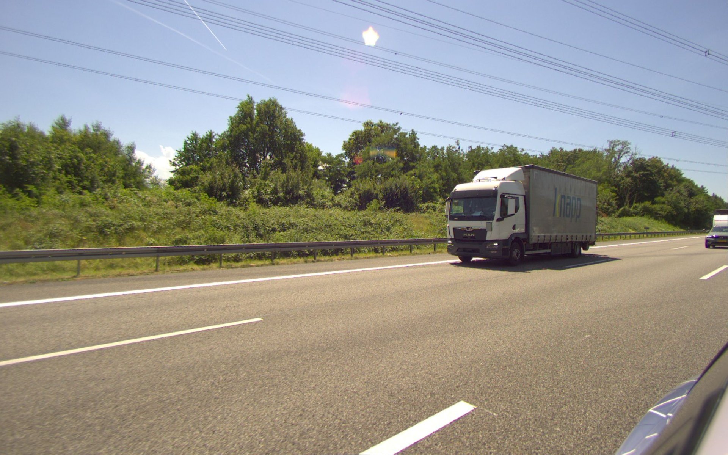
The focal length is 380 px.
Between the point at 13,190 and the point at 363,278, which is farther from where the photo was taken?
the point at 13,190

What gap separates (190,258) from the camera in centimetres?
1411

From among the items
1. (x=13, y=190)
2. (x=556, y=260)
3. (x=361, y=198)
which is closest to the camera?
(x=556, y=260)

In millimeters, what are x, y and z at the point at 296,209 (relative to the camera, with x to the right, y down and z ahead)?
(-3548, -727, 21335)

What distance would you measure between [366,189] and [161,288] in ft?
73.9

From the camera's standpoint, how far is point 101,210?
15.5 m

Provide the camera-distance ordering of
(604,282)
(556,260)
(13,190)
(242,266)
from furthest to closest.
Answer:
1. (13,190)
2. (556,260)
3. (242,266)
4. (604,282)

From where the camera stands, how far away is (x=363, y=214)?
2452cm

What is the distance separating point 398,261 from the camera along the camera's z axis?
14514 mm

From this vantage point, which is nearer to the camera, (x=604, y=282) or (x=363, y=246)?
(x=604, y=282)

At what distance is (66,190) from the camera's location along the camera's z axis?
19.3 metres

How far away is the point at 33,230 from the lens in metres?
12.9

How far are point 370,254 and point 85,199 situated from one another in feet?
43.1

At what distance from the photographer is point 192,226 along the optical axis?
16152 mm

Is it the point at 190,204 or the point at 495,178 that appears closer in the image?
the point at 495,178

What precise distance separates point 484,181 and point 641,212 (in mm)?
84750

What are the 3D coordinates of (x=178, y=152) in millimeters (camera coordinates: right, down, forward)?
(-22613, -8556, 47181)

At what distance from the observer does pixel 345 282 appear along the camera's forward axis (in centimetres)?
930

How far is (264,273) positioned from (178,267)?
3154 millimetres

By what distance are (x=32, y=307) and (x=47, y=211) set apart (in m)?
10.6

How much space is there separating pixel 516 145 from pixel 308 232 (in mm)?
54989

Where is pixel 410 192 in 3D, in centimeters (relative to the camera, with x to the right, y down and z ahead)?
(456, -263, 3328)

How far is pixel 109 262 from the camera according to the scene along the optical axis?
491 inches
